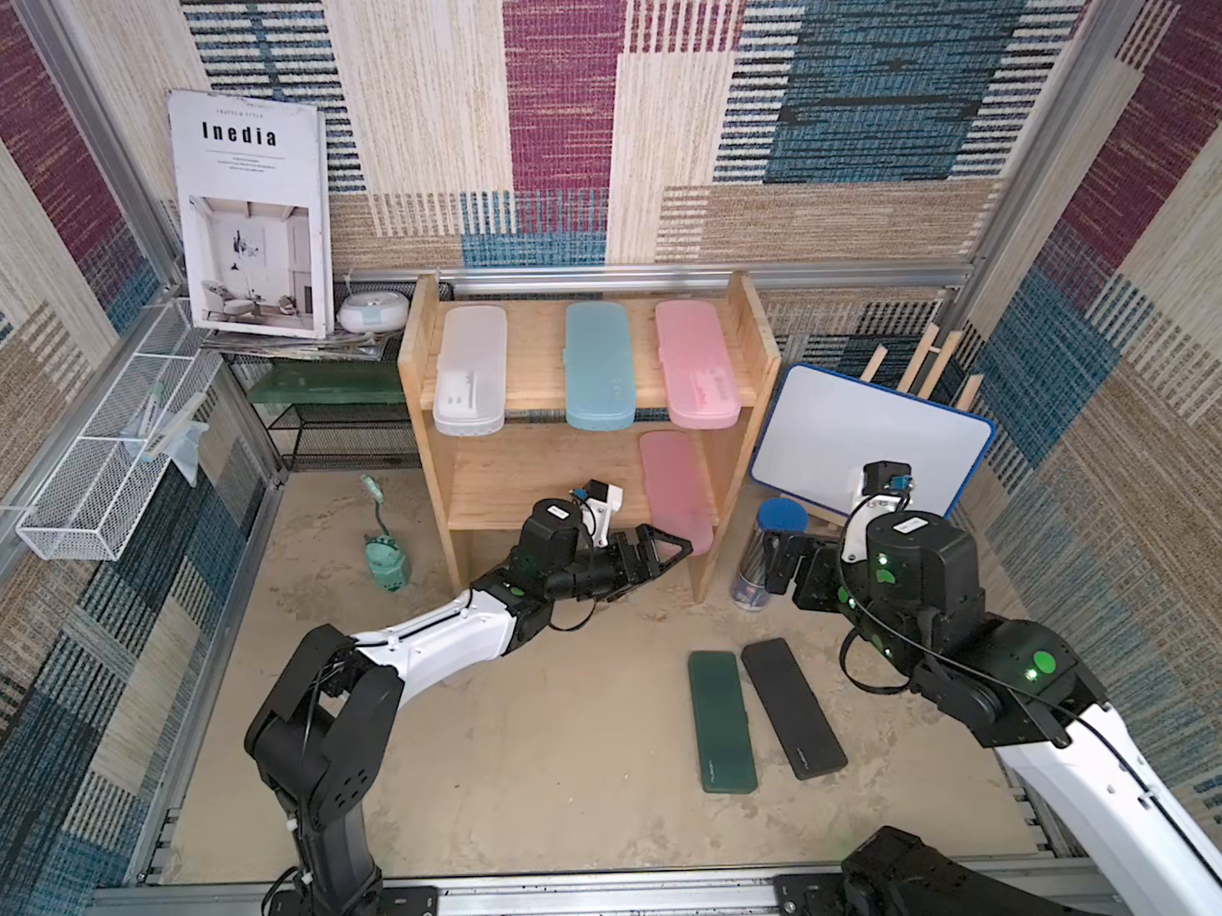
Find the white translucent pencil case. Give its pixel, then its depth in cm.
(469, 390), 67.6 cm
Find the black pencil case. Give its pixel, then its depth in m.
(777, 678), 0.941 m
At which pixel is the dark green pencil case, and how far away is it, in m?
(726, 761), 0.847 m
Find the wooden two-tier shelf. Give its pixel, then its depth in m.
(509, 401), 0.697 m
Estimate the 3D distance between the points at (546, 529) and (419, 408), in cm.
19.7
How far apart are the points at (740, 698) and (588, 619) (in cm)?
30.2
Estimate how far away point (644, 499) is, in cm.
88.3
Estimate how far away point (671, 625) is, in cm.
101.0
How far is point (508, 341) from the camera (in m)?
0.76
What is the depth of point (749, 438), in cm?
74.5
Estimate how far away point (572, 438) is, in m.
0.96
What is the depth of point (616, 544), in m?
0.76
